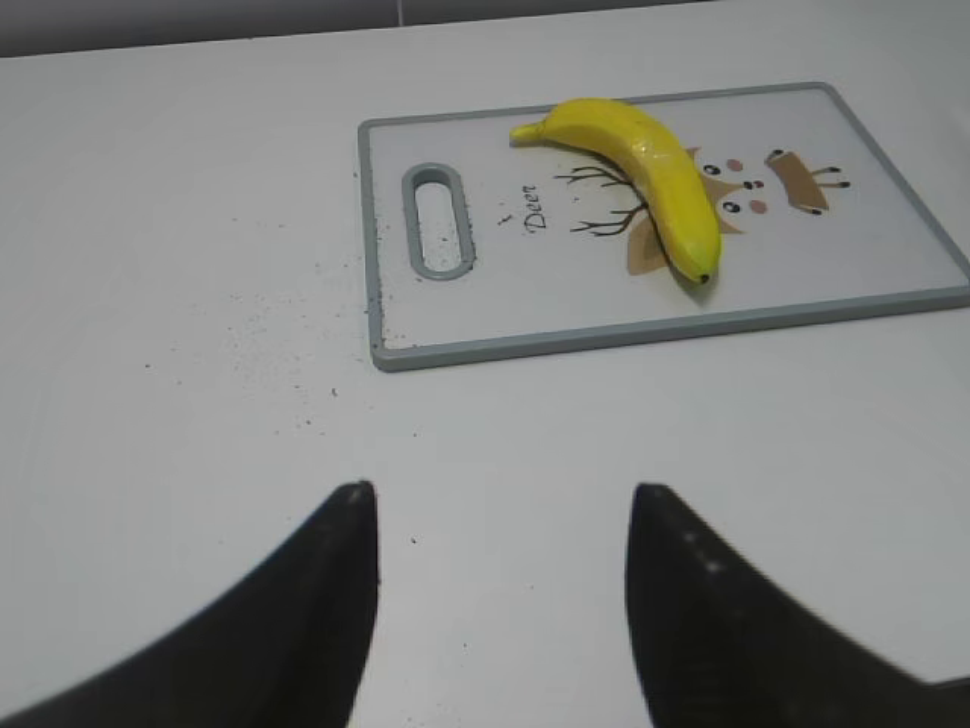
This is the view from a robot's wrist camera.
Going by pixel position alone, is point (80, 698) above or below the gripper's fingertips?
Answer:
Point (80, 698) appears below the gripper's fingertips in the picture.
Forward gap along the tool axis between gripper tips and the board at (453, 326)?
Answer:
Roughly 12 inches.
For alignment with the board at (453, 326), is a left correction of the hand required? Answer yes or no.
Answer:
Yes
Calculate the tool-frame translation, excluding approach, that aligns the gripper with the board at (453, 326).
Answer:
1 inch to the left / 3 inches down.
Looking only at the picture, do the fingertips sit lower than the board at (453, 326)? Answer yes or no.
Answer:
Yes.
